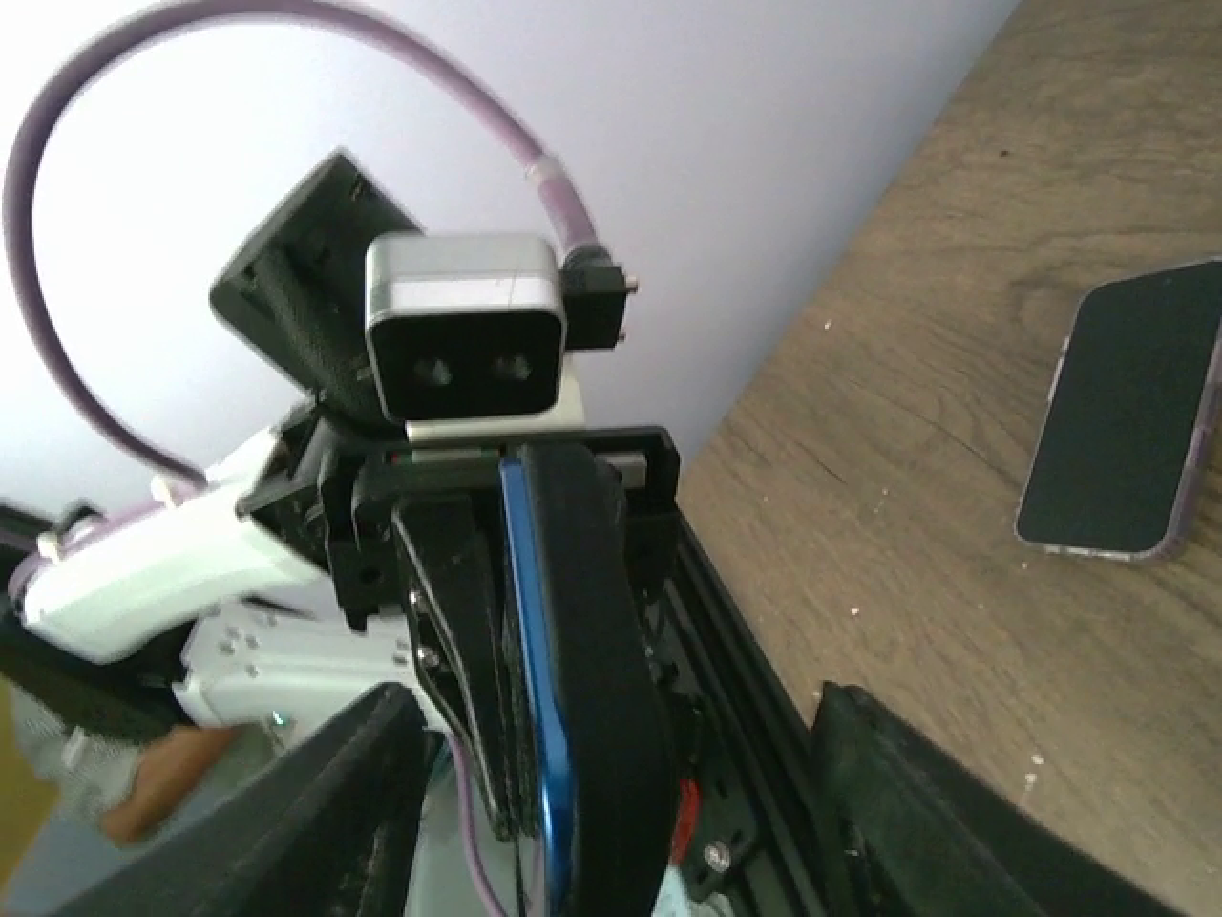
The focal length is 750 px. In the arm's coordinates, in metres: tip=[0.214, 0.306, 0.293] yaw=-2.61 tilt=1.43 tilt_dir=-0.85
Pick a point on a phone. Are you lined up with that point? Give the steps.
Phone: at (1121, 453)
Spot straight below the gripper: (619, 727)
Offset right in the picture ≈ 0.037 m
Offset up in the picture ≈ 0.217 m
Picture right, in the arm's axes = (cos(yaw), sin(yaw)) = (cos(-2.61), sin(-2.61)) = (-0.862, -0.507)
Picture up, in the arm's axes = (-sin(yaw), cos(yaw)) = (0.507, -0.862)
Move = offset right × picture right + offset up × picture up = 0.037 × (-0.862, -0.507) + 0.217 × (0.507, -0.862) = (0.078, -0.206) m
Goal = tip + move = (0.214, 0.306) + (0.078, -0.206) = (0.292, 0.100) m
Length of the move = √(0.078² + (-0.206)²) = 0.220 m
Lined up (within 0.02 m)? 0.220 ≥ 0.02, so no
